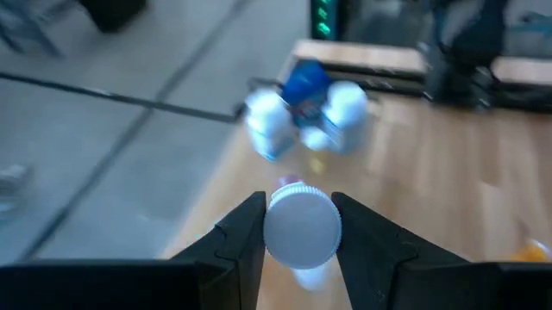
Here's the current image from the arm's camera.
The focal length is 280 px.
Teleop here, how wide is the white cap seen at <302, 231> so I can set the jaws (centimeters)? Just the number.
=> 2.5
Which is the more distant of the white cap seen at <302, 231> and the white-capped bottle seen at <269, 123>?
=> white-capped bottle
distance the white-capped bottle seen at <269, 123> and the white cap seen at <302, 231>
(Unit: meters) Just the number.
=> 0.267
